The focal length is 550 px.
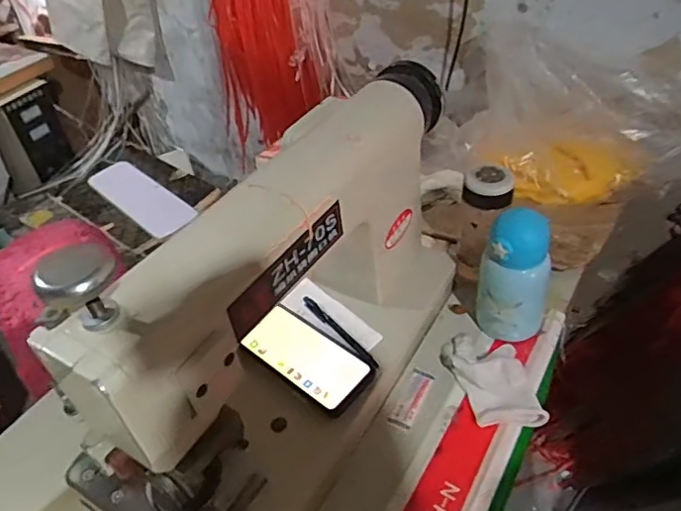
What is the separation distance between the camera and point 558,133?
1003mm

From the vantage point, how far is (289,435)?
59.5 cm

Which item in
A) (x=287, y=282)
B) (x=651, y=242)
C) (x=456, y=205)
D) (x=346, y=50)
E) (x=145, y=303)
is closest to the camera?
(x=145, y=303)

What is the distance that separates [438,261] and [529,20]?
0.523 metres

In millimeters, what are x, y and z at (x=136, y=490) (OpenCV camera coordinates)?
(-208, 240, 560)

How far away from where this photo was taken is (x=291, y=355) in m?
0.653

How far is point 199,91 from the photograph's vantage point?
62.33 inches

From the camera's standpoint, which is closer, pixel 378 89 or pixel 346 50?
pixel 378 89

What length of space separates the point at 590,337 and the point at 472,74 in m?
0.698

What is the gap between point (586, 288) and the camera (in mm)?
1252

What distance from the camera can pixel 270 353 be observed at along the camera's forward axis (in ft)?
2.153

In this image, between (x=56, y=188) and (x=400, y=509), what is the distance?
152.4cm

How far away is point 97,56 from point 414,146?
132.0 centimetres

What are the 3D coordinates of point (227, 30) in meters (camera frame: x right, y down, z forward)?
(-0.231, -0.460, 1.122)

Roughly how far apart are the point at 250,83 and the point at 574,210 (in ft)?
2.363

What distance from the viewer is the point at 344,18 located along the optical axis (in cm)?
117.6

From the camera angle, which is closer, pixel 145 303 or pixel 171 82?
pixel 145 303

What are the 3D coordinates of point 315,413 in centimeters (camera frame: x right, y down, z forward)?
(-2.8, 17.3, 60.3)

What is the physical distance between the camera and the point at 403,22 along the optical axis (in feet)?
3.702

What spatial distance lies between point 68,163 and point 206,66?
2.001ft

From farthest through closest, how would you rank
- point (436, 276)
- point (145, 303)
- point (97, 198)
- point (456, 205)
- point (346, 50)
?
point (97, 198) > point (346, 50) > point (456, 205) > point (436, 276) > point (145, 303)

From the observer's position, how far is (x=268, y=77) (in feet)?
3.846

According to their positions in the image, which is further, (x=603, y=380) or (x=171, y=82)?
(x=171, y=82)
